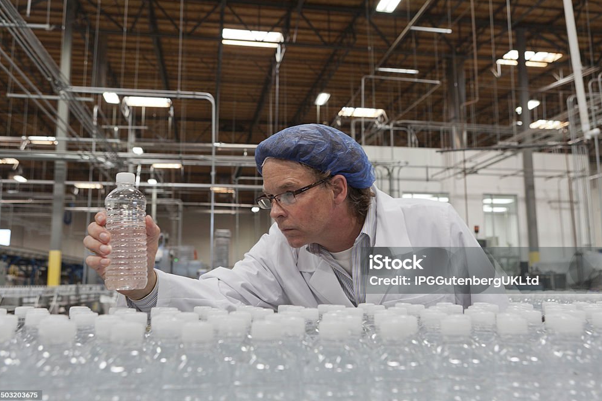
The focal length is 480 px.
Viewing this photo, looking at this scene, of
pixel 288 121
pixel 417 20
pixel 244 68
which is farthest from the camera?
pixel 288 121

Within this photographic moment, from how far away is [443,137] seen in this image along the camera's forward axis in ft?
39.4

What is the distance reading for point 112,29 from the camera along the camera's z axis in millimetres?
8308

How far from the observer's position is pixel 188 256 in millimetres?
11514

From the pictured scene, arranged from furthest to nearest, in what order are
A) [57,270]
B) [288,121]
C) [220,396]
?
[288,121], [57,270], [220,396]

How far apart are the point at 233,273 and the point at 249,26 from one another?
7.77 meters

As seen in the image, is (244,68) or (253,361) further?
(244,68)

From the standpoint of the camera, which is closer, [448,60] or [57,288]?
[57,288]

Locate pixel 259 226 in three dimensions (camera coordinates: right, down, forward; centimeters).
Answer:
(-85, 52, 980)

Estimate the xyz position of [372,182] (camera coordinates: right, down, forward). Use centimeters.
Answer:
(24, -6, 160)

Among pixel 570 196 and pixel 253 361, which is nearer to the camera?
pixel 253 361

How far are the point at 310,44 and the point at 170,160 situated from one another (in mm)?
3420

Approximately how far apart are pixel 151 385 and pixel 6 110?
12.6m

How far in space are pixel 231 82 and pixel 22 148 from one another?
4891 millimetres

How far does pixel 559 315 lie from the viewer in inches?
29.4

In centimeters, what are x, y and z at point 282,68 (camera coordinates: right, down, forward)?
(-39, -276, 998)

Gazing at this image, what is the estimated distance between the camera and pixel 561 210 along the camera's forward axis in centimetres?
960

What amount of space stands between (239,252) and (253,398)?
7.82 metres

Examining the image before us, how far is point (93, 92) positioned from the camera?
4.78m

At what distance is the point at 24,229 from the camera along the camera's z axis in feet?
50.6

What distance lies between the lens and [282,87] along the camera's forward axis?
10929 mm

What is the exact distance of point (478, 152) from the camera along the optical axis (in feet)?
30.8

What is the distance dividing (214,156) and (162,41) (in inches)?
204
